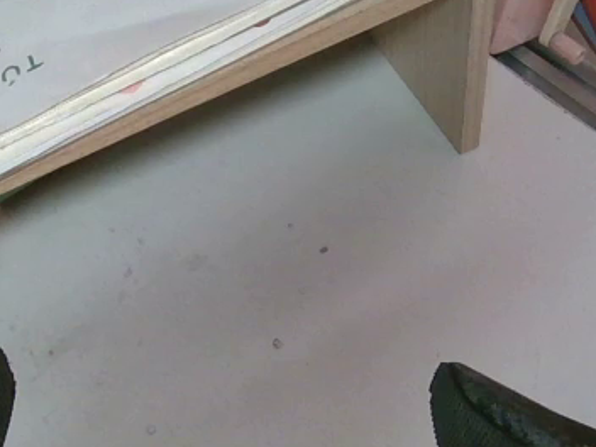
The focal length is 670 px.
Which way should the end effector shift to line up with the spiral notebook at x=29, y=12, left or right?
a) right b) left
b)
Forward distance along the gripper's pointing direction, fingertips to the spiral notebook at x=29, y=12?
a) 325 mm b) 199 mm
b)
